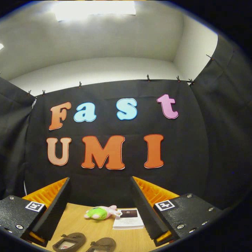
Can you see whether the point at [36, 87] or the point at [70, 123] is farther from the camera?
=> point at [36, 87]
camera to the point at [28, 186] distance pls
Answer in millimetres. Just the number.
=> 724
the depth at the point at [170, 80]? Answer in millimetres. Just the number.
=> 1148
